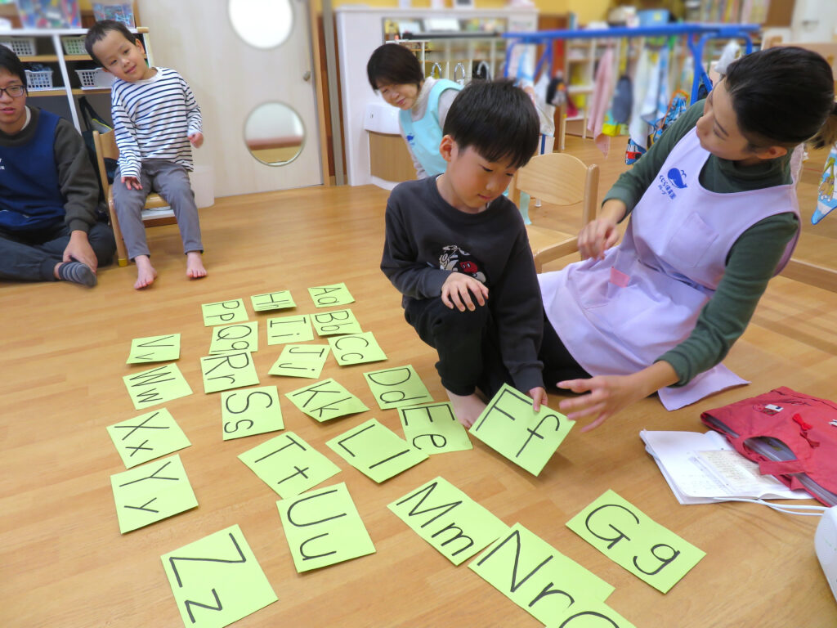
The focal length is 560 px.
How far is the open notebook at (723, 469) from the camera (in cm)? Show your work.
Edges: (640, 432), (810, 499)
True size ≈ 31.4 cm
Size in pixels = sqrt((810 - 640)^2 + (499 - 432)^2) = 183 px
Depth = focal length * true size / size in pixels = 560 * 31.4 / 183 = 96.1 cm
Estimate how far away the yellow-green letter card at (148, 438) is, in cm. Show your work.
Edges: (115, 449), (179, 426)
True size ≈ 12.9 cm
Size in pixels = sqrt((179 - 115)^2 + (449 - 426)^2) = 68 px
Depth = focal length * true size / size in pixels = 560 * 12.9 / 68 = 106.2 cm
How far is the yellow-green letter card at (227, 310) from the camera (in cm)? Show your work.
Edges: (202, 315), (246, 309)
True size ≈ 12.4 cm
Size in pixels = sqrt((246 - 202)^2 + (315 - 309)^2) = 44 px
Depth = focal length * true size / size in pixels = 560 * 12.4 / 44 = 157.8 cm
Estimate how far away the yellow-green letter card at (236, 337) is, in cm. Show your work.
Edges: (211, 339), (258, 336)
True size ≈ 12.2 cm
Size in pixels = sqrt((258 - 211)^2 + (339 - 336)^2) = 47 px
Depth = focal length * true size / size in pixels = 560 * 12.2 / 47 = 145.4 cm
